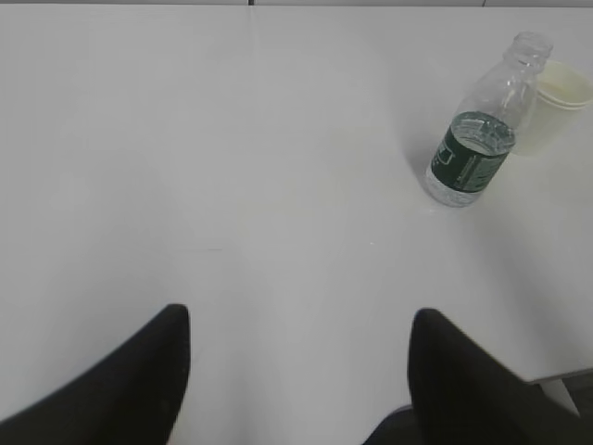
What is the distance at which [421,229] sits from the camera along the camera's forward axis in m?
0.45

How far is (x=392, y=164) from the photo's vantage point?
0.50 metres

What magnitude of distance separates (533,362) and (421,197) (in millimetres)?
185

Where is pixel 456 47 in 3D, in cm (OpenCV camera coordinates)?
(23.0, -23.8, 67.2)

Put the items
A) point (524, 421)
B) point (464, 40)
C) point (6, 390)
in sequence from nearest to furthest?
point (524, 421) < point (6, 390) < point (464, 40)

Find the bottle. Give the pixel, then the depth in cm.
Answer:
(474, 148), 38.4 cm

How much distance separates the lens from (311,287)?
0.40 metres

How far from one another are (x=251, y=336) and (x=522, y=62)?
0.967 ft

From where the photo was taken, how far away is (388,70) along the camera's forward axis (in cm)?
61.8

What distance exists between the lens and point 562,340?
0.38 meters

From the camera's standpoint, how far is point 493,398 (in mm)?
79

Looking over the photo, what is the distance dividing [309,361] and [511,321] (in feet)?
0.57

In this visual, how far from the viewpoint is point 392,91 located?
59.0cm

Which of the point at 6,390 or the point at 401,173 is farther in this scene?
the point at 401,173

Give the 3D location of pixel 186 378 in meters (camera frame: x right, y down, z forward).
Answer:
(-0.028, 0.042, 0.115)

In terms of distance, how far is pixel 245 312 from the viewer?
0.37 metres

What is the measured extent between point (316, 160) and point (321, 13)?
12.46 inches

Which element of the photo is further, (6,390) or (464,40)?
(464,40)
